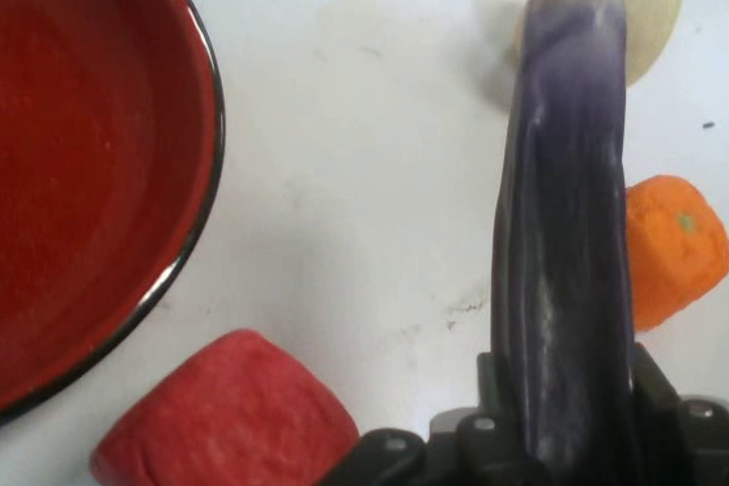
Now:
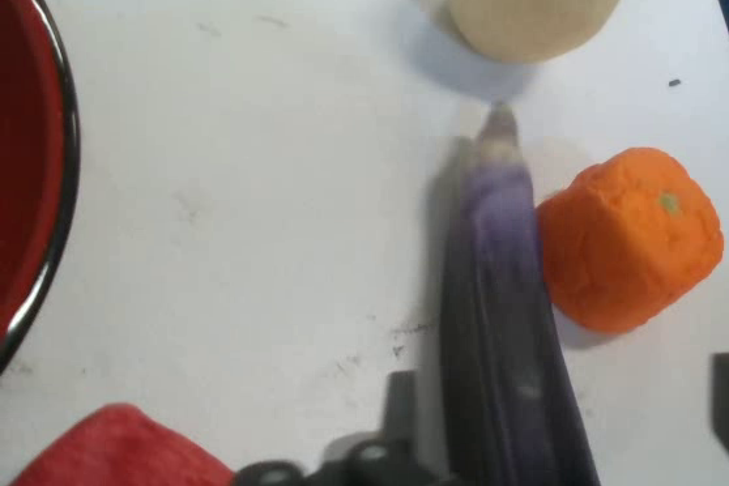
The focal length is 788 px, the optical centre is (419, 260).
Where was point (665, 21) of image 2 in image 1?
[705, 71]
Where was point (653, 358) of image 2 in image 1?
[666, 356]
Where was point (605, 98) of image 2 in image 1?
[645, 134]
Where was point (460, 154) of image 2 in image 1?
hidden
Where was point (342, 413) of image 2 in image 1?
[404, 368]
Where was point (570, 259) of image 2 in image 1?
hidden
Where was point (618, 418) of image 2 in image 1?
hidden
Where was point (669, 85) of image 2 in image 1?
[703, 127]
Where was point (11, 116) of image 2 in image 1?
[174, 113]
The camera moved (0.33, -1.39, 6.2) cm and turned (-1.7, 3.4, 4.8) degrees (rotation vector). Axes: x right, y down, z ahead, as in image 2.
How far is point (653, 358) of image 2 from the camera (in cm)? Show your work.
In image 1: (666, 356)
Lens distortion: small
Corrected for the turn = (666, 356) rotated by (1.7, -3.4, -4.8) degrees = (621, 312)
Parallax in y = 312 - 358 = -46 px
Pixels from centre = 312 - 260 = 52 px
Depth = (focal length × move down - pixels from centre × move ahead) / parallax = (788 × (-1.39) - 52 × 6.2) / (-46) = (-1095.32 - 322.4) / (-46) = -1417.72 / (-46) = 30.8 cm
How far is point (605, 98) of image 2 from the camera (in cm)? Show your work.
In image 1: (645, 134)
Lens distortion: small
Corrected for the turn = (645, 134) rotated by (1.7, -3.4, -4.8) degrees = (584, 96)
Parallax in x = 584 - 605 = -21 px
Pixels from centre = 584 - 419 = 165 px
Depth = (focal length × move right - pixels from centre × move ahead) / parallax = (788 × 0.33 - 165 × 6.2) / (-21) = (260.04 - 1023) / (-21) = -762.96 / (-21) = 36.3 cm
